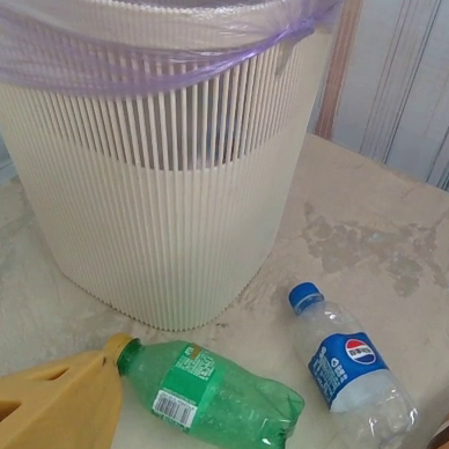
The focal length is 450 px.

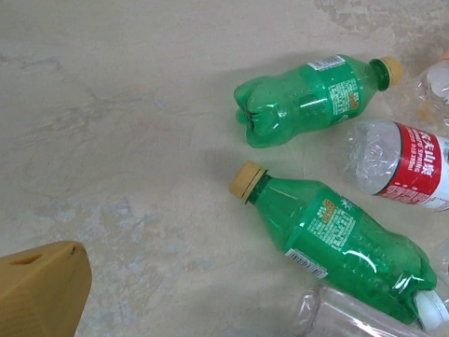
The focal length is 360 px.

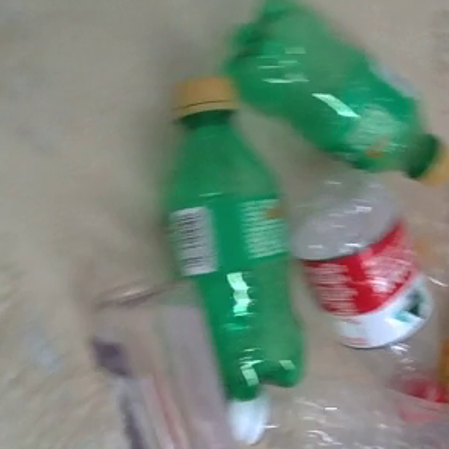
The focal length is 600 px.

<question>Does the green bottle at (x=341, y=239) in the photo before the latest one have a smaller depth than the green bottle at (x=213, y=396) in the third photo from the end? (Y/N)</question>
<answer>Y.</answer>
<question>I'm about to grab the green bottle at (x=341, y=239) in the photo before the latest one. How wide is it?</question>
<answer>Around 57mm.</answer>
